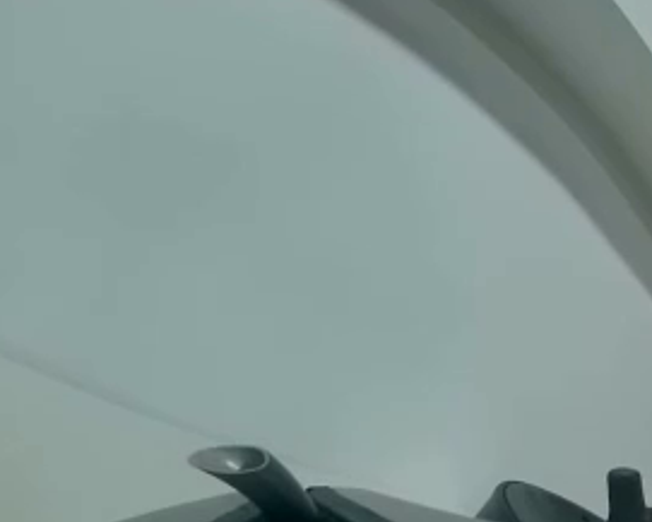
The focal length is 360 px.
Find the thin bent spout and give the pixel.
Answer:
(282, 499)

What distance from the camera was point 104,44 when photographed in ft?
1.113

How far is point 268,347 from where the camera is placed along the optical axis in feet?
1.372

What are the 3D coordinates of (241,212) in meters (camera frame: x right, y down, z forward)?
(-0.093, -0.055, 0.399)

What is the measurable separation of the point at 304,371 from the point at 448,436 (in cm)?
26.8

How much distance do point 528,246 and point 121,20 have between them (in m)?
0.612

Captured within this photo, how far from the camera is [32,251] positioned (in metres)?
0.331

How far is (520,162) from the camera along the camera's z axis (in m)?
0.511

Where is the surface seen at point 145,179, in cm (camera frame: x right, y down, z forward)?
(-19.2, -9.2, 36.5)

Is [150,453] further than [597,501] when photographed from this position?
No

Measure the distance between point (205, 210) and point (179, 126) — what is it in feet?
0.319

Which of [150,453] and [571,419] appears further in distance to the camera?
[571,419]

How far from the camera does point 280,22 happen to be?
396 millimetres

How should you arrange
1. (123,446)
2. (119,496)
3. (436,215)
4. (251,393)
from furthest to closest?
(436,215) → (251,393) → (123,446) → (119,496)

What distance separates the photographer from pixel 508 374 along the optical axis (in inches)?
21.11

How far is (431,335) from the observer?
1.590 ft

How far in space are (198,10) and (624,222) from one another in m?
0.771

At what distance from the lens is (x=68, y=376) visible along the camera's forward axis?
348 millimetres
